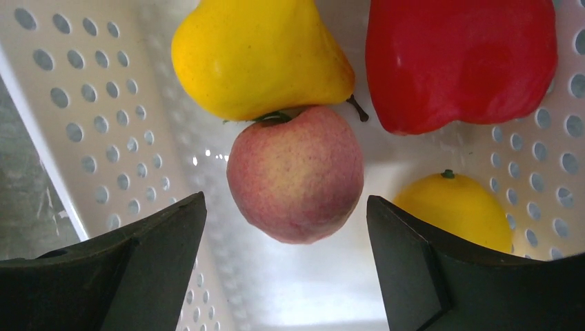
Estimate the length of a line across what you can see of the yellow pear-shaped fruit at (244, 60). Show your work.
Physical size: about 8.3 cm
Edge pixels: (172, 60), (347, 60)
Apparent size = 347 - 172 = 175 px
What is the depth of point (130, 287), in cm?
8.3
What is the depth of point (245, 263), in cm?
22.7
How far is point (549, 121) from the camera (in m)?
0.12
